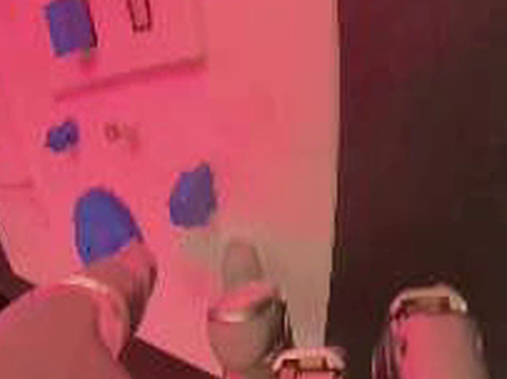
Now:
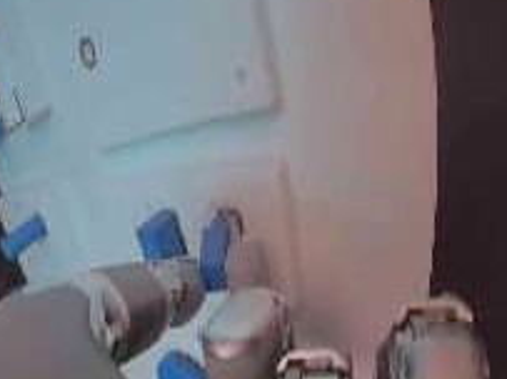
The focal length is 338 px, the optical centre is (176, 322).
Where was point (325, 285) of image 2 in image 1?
[230, 27]
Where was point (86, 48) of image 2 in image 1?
out of view
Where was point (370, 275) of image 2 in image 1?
out of view
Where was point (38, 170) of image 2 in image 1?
out of view
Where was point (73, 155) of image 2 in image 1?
out of view
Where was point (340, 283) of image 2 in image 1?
[245, 18]
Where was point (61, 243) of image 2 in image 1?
out of view
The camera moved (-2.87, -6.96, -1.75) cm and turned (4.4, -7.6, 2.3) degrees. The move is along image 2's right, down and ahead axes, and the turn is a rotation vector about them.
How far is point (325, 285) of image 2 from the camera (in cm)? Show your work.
Same point in image 1: (230, 27)
Lens distortion: too large to triangulate
Estimated depth: about 12.8 cm
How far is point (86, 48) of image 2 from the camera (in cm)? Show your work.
Same point in image 1: out of view, so can't triangulate
Estimated depth: about 13.8 cm
